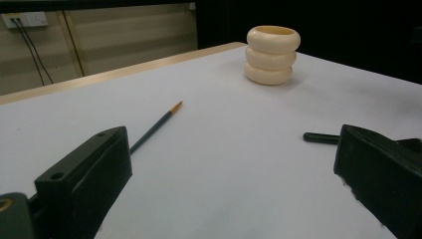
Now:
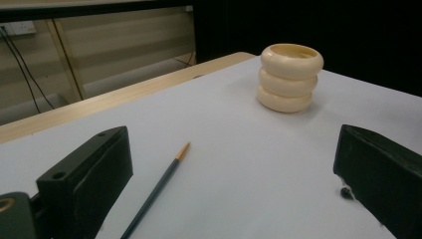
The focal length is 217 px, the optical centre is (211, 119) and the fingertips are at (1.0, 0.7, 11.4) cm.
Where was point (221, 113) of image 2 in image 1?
[212, 84]
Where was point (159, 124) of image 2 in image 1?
[156, 90]
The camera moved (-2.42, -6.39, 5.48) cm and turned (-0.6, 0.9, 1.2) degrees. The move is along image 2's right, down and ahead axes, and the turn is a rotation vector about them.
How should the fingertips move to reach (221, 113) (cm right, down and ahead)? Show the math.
Same point in image 1: (212, 84)
Lens distortion: small
With the camera's turn undone = (212, 84) rotated by (0.6, -0.9, -1.2) degrees = (208, 82)
Parallax in y = 82 - 113 = -31 px
Pixels from centre = 82 - 119 = -37 px
Depth = (focal length * move down - pixels from centre * move ahead) / parallax = (217 * (-6.39) - (-37) * 5.48) / (-31) = (-1386.63 - (-202.76)) / (-31) = -1183.87 / (-31) = 38.2 cm
Right of the camera = (x - centre x) * depth / focal length = (221 - 211) * 38.2 / 217 = 1.8 cm
Down from the camera = (y - centre y) * depth / focal length = (113 - 119) * 38.2 / 217 = -1.1 cm
From the fingertips = (right, down, depth) - fingertips = (1.8, -1.1, 38.2) - (1.0, 0.7, 11.4) = (0.8, -1.8, 26.8) cm
Between the fingers? no
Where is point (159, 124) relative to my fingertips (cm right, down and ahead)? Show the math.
Same point in image 1: (156, 90)
Lens distortion: small
With the camera's turn undone = (156, 90) rotated by (0.6, -0.9, -1.2) degrees = (152, 89)
Parallax in y = 89 - 124 = -35 px
Pixels from centre = 89 - 119 = -30 px
Depth = (focal length * move down - pixels from centre * move ahead) / parallax = (217 * (-6.39) - (-30) * 5.48) / (-35) = (-1386.63 - (-164.4)) / (-35) = -1222.23 / (-35) = 34.9 cm
Right of the camera = (x - centre x) * depth / focal length = (159 - 211) * 34.9 / 217 = -8.4 cm
Down from the camera = (y - centre y) * depth / focal length = (124 - 119) * 34.9 / 217 = 0.8 cm
From the fingertips = (right, down, depth) - fingertips = (-8.4, 0.8, 34.9) - (1.0, 0.7, 11.4) = (-9.4, 0.1, 23.5) cm
Between the fingers? no
